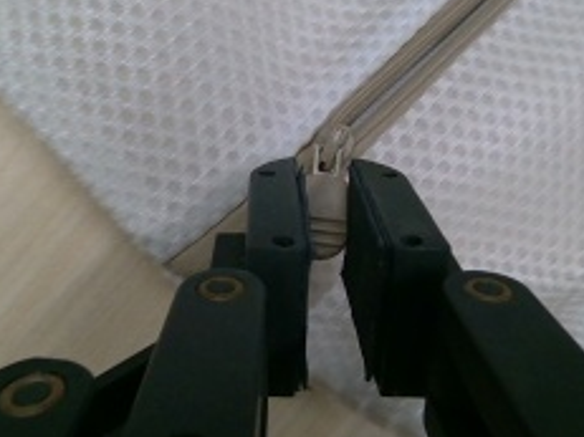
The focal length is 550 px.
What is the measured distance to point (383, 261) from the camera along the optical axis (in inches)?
3.06

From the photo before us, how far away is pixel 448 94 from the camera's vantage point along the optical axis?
0.434 ft

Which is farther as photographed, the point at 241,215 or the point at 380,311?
the point at 241,215

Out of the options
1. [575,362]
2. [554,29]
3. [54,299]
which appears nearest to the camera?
[575,362]

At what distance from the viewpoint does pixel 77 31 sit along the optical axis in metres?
0.12

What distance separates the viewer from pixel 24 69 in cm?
11.9

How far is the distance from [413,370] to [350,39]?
0.270 ft

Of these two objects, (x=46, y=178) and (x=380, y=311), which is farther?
(x=46, y=178)

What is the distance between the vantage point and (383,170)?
99 millimetres

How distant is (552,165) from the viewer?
0.444 feet

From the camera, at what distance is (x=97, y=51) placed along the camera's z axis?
122 mm

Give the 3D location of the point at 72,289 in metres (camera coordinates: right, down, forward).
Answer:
(-0.047, 0.015, 0.118)

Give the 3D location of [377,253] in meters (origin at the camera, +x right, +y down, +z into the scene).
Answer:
(0.012, 0.005, 0.080)

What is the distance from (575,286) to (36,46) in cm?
13.7

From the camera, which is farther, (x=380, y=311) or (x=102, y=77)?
(x=102, y=77)

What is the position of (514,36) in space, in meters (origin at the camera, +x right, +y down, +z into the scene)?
(0.056, -0.046, 0.137)

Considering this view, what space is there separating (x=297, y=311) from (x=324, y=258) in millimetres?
31

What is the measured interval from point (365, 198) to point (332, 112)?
0.145 feet

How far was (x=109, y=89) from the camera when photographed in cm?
12.2

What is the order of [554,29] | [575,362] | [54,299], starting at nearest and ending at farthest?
[575,362] < [54,299] < [554,29]

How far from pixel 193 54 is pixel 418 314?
0.264ft

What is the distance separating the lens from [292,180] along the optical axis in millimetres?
93

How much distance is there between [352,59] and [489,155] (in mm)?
40
